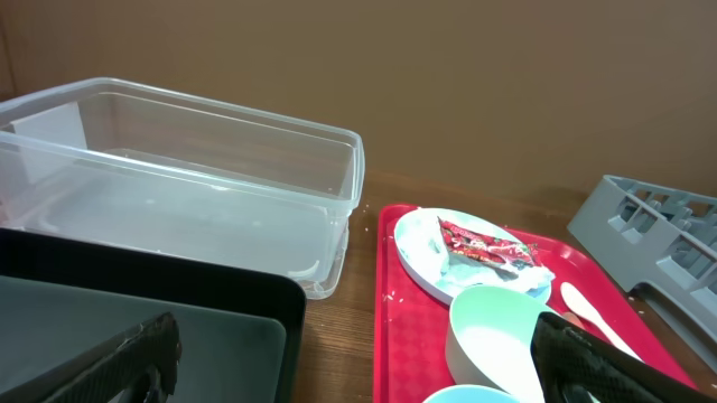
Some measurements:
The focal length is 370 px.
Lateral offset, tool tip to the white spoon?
9.8 in right
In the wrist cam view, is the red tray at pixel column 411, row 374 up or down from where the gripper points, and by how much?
7.0 in down
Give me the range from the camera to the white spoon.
Around 16.0 in
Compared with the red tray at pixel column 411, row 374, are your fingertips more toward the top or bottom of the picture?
Top
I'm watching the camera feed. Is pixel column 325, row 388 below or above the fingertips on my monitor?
Below
